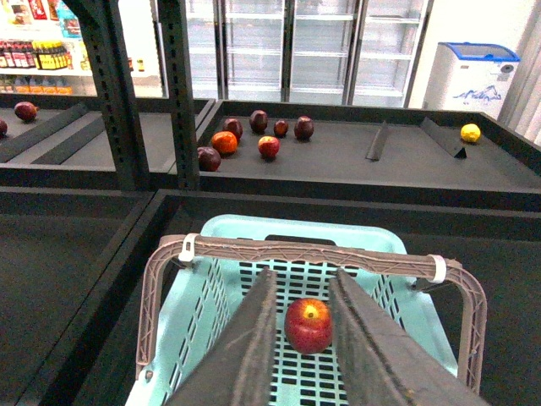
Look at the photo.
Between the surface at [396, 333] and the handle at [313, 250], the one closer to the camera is the surface at [396, 333].
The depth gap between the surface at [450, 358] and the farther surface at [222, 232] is 19.7 centimetres.
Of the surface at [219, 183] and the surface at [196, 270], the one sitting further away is the surface at [219, 183].
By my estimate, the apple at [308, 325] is 44.5 centimetres from the camera.
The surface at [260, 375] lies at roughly 8.0 centimetres from the camera.
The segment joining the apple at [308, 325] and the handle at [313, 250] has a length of 20.3 centimetres.
